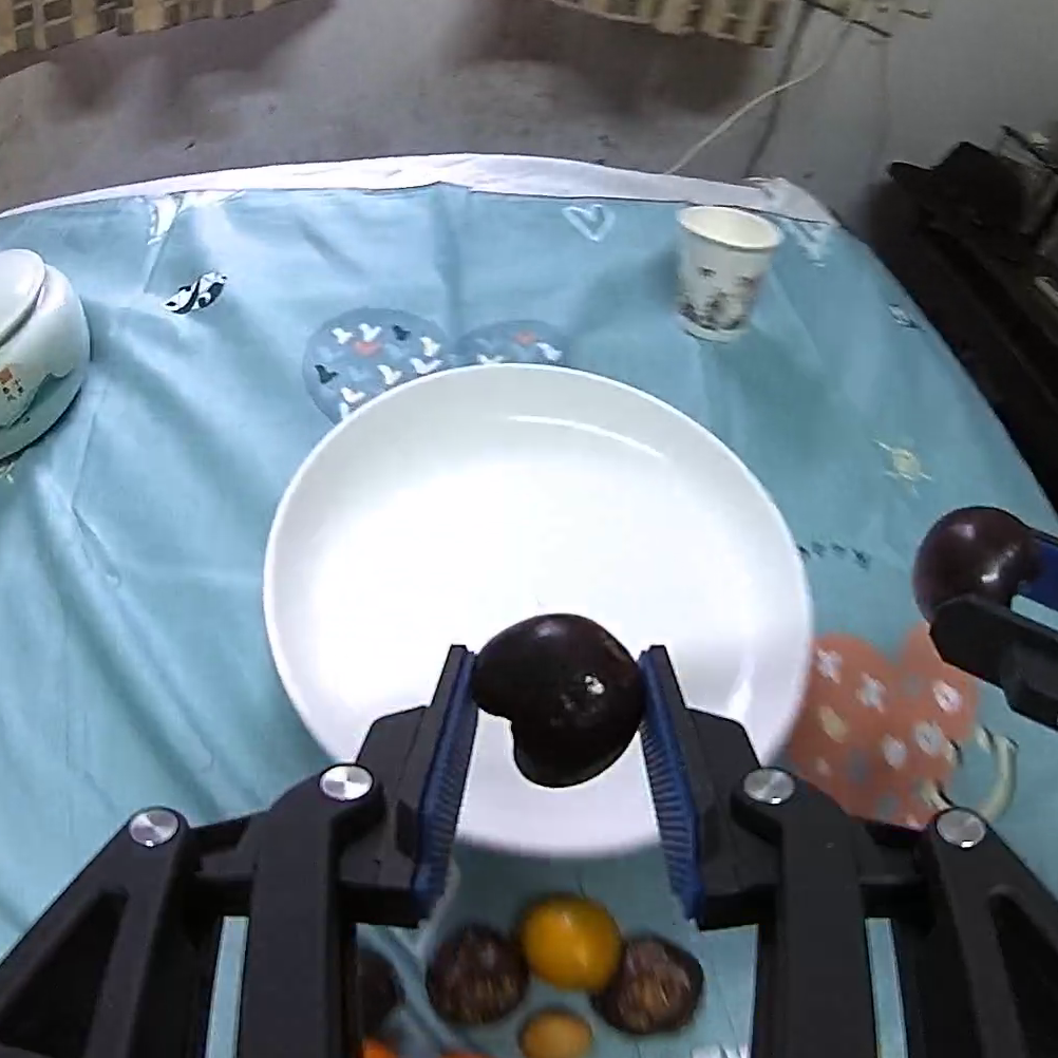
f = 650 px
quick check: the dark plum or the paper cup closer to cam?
the dark plum
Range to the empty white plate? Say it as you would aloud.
thirty-four centimetres
